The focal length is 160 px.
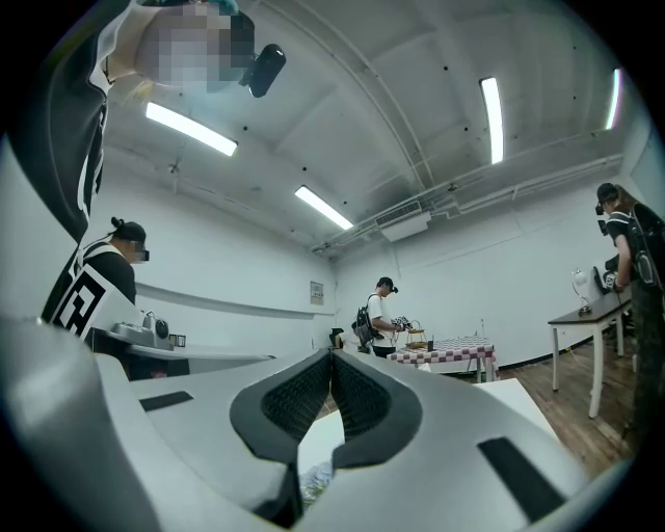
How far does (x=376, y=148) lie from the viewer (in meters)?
2.055

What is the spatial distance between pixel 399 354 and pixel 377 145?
9.474 ft

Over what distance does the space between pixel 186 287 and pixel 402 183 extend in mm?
4167

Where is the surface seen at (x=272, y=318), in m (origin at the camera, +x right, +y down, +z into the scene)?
(-1.163, 0.954, 2.888)

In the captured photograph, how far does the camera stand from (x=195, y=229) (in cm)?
213.0

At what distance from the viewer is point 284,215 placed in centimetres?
320.5

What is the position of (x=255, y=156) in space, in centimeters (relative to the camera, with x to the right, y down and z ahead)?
(-118.9, -175.2, 196.5)

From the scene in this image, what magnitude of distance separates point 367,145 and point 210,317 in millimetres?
3648

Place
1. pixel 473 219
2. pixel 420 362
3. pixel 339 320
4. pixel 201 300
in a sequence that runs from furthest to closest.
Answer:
1. pixel 339 320
2. pixel 473 219
3. pixel 201 300
4. pixel 420 362

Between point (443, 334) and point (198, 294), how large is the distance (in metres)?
4.299

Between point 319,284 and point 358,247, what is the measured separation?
147.1cm

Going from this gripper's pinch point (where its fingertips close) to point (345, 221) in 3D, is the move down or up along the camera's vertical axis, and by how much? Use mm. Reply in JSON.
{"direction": "up", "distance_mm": 916}

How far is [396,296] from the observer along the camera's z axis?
3301 mm

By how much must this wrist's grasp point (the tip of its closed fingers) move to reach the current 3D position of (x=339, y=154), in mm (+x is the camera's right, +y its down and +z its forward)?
(119, -1886, 2048)

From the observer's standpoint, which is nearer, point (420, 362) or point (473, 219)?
point (420, 362)

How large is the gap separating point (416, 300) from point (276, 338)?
291.6 cm

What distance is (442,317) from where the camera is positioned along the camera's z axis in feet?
8.496

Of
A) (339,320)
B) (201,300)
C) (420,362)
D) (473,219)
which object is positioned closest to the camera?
(420,362)

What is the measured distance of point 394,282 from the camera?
341.0 centimetres

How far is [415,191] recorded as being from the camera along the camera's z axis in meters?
2.779

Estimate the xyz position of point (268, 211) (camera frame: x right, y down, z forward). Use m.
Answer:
(-1.333, -1.225, 3.043)

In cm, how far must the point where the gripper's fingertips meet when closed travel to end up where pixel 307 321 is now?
359.3

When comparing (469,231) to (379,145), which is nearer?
(379,145)

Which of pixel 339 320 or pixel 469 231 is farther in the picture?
pixel 339 320

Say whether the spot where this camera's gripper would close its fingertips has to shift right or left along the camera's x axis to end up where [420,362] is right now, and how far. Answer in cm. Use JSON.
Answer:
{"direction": "right", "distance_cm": 87.1}

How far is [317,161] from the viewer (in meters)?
2.230

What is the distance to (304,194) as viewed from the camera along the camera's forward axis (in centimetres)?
210.3
